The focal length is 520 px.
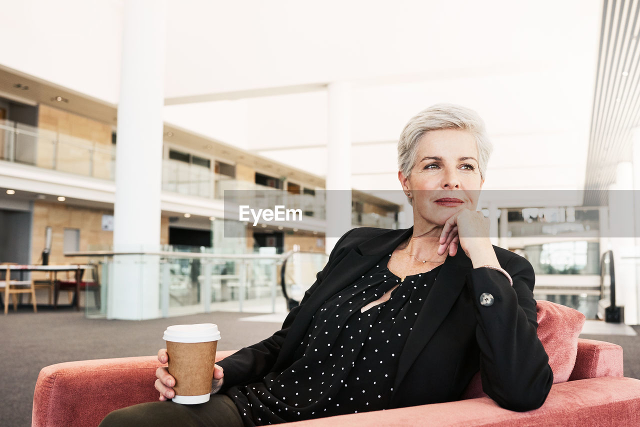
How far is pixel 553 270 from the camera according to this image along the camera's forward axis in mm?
8656

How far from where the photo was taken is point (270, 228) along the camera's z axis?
20.3m

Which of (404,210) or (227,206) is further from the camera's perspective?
(227,206)

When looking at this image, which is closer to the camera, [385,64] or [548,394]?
[548,394]

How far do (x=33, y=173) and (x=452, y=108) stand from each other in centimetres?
1142

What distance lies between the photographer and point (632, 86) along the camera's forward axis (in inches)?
287

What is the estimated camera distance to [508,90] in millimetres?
10539

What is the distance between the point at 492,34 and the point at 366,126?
4.40 meters

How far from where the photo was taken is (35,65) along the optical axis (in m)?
9.31

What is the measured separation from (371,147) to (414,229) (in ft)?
44.7

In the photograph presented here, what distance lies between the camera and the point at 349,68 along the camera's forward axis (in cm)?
927

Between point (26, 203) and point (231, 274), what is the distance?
26.0ft

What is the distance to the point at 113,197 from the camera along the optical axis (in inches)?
502

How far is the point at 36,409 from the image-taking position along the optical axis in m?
1.29

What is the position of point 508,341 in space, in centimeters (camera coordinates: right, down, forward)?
(38, 26, 104)

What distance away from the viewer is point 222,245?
1549 centimetres

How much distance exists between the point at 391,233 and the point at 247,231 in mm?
19692

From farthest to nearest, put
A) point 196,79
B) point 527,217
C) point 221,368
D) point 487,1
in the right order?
point 527,217, point 196,79, point 487,1, point 221,368

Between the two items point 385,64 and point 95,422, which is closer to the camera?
point 95,422

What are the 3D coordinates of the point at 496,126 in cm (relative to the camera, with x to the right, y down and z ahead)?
(385, -189, 1125)

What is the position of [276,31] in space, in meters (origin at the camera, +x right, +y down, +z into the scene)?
(-0.77, -3.18, 9.04)

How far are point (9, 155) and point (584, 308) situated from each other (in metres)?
11.1

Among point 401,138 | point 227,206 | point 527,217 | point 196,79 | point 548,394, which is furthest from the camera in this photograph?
point 227,206
